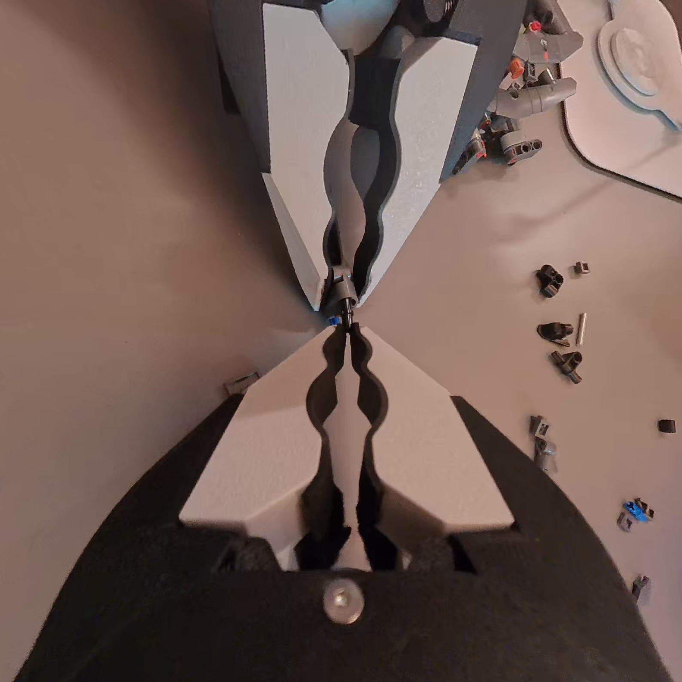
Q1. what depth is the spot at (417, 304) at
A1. approximately 191 mm

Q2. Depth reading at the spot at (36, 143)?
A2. approximately 150 mm

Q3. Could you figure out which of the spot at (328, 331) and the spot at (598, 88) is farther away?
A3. the spot at (598, 88)

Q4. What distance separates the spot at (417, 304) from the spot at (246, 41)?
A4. approximately 130 mm

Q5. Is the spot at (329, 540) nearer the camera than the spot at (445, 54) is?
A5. no

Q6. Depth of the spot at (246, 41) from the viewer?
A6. approximately 100 mm

